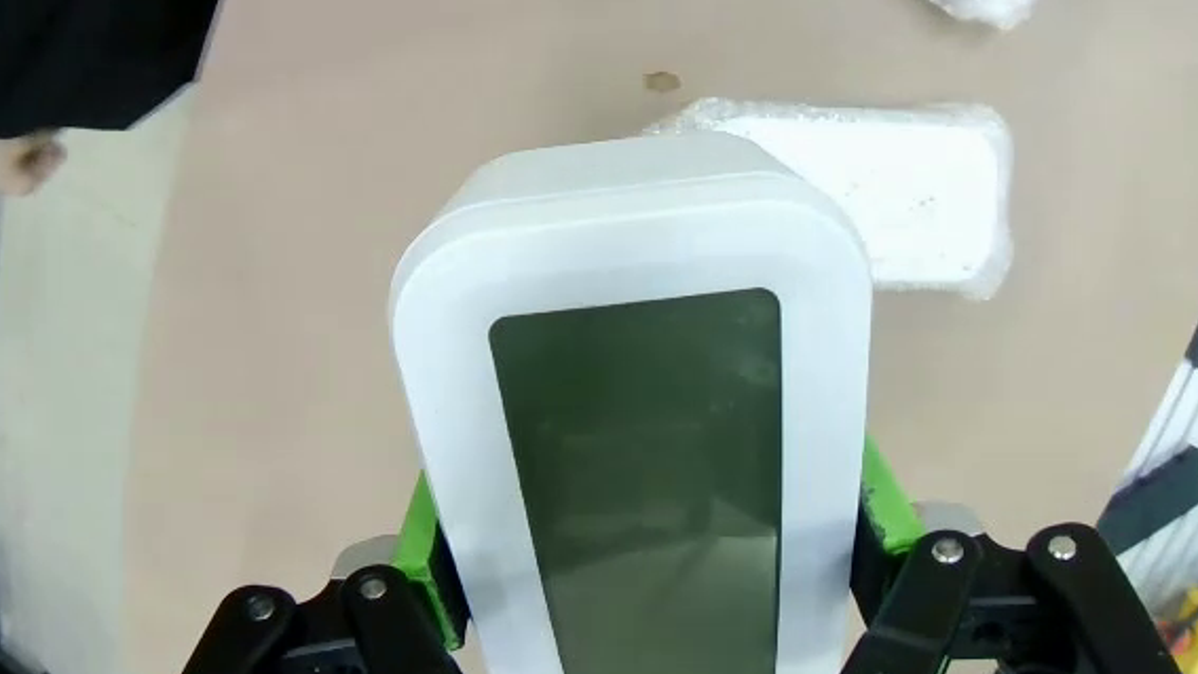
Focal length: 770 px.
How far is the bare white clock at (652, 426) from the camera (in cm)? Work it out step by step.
Real size ~ 6.6 cm
Edges: (417, 435), (862, 418)
Size in the image = sqrt((862 - 417)**2 + (435 - 418)**2) = 445 px
Depth = focal length * real size / size in the image = 770 * 6.6 / 445 = 11.4 cm
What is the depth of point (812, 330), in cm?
10.3
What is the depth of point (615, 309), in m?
0.10
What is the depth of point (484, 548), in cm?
11.3
